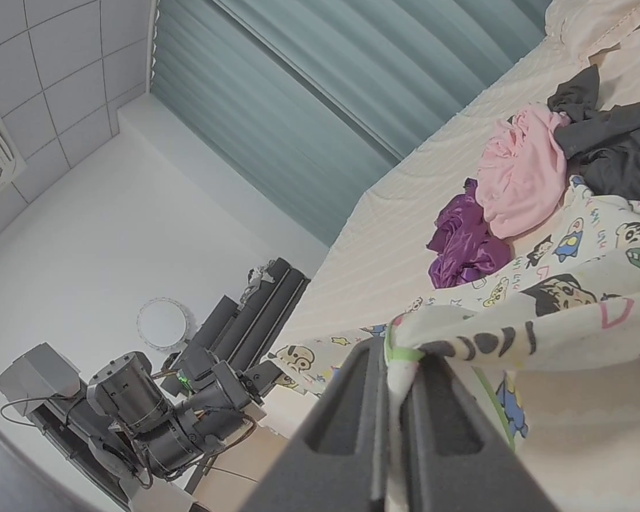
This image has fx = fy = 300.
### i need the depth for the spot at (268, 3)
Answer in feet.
5.1 feet.

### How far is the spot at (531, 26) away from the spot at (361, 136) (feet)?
4.3 feet.

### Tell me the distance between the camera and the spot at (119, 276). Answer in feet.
9.4 feet.

